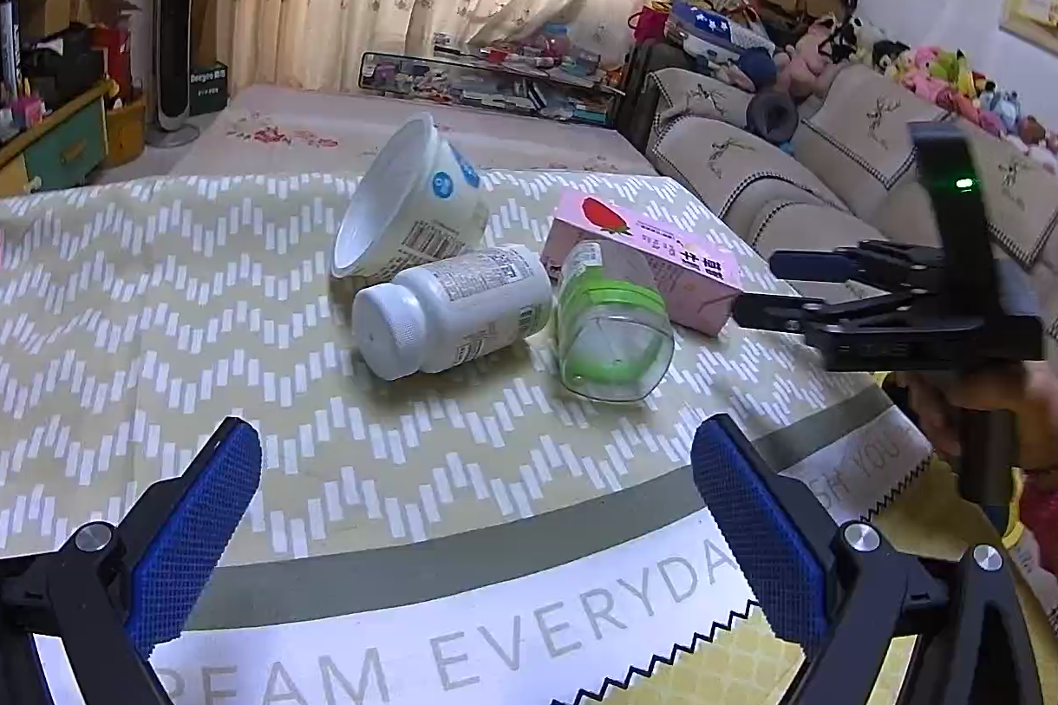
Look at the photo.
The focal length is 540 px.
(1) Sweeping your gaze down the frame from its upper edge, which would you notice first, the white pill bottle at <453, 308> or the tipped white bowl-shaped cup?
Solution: The tipped white bowl-shaped cup.
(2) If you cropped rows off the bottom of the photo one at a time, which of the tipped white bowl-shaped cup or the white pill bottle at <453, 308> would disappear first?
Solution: The white pill bottle.
